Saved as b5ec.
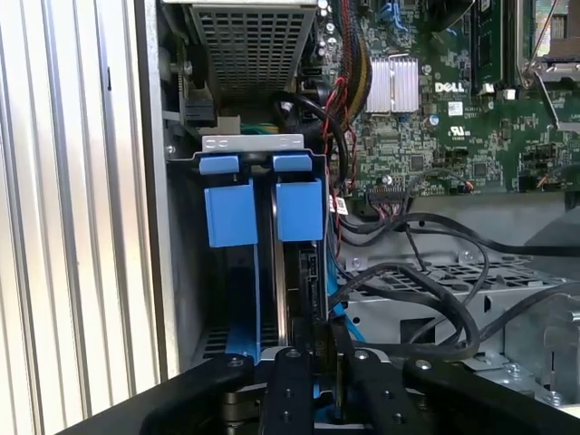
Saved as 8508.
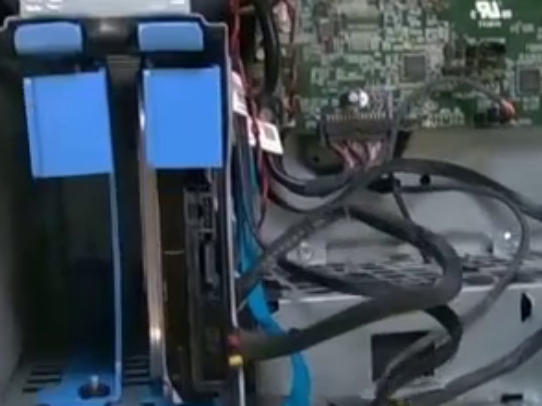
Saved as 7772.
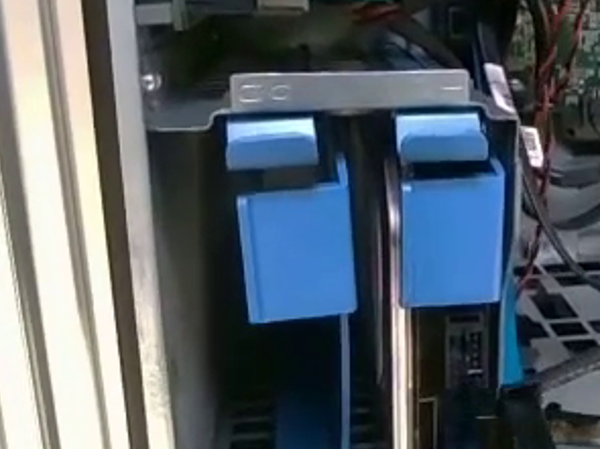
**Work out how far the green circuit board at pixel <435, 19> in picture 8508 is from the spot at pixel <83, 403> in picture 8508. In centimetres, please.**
The 3D distance between the green circuit board at pixel <435, 19> in picture 8508 and the spot at pixel <83, 403> in picture 8508 comes to 24.7 centimetres.

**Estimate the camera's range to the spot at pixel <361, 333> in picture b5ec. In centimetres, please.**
The distance from the camera to the spot at pixel <361, 333> in picture b5ec comes out to 22.9 centimetres.

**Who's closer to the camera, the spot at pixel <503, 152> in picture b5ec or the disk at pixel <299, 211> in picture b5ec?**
For the spot at pixel <503, 152> in picture b5ec versus the disk at pixel <299, 211> in picture b5ec, closer to the camera is the disk at pixel <299, 211> in picture b5ec.

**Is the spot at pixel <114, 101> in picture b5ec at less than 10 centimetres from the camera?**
No.

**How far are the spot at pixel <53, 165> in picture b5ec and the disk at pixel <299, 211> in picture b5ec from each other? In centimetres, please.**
The spot at pixel <53, 165> in picture b5ec and the disk at pixel <299, 211> in picture b5ec sit about 23.4 centimetres from each other.

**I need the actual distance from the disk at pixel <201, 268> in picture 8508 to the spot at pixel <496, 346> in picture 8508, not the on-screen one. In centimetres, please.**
The 3D distance between the disk at pixel <201, 268> in picture 8508 and the spot at pixel <496, 346> in picture 8508 comes to 13.7 centimetres.

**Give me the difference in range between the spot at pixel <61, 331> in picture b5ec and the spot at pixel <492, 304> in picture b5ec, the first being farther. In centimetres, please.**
The offset in depth of the spot at pixel <61, 331> in picture b5ec relative to the spot at pixel <492, 304> in picture b5ec is 5.0 centimetres.

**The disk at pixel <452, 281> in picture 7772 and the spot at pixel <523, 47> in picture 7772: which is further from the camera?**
For the disk at pixel <452, 281> in picture 7772 versus the spot at pixel <523, 47> in picture 7772, the deeper object is the spot at pixel <523, 47> in picture 7772.

